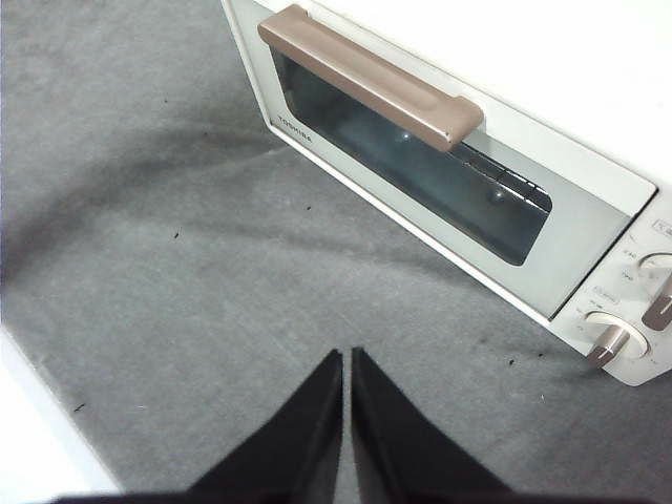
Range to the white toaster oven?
About 22.5 centimeters.
